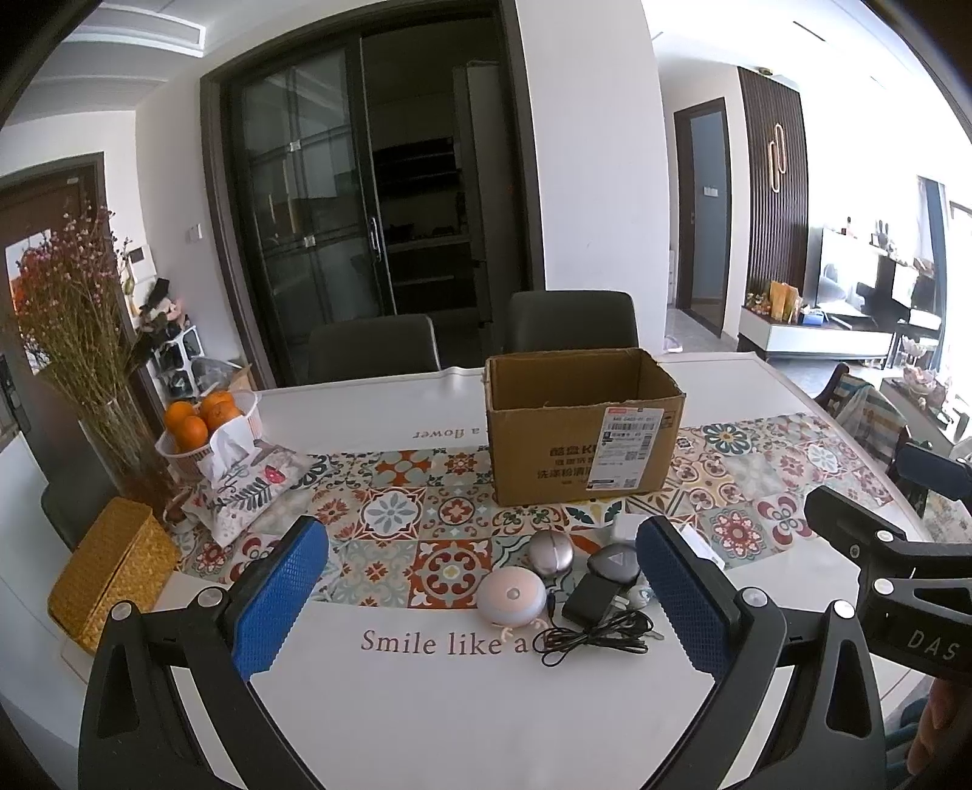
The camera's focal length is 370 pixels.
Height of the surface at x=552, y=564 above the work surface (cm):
2.6
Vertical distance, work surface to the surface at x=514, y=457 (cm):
8.8
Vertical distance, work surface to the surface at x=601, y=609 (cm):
2.9
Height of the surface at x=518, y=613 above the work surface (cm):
2.9
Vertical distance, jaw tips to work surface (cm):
27.8
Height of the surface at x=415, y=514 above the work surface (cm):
0.0
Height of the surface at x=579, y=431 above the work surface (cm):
12.2
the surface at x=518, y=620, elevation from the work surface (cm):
2.3
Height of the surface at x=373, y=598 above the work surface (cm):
0.0
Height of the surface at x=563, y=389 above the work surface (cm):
9.4
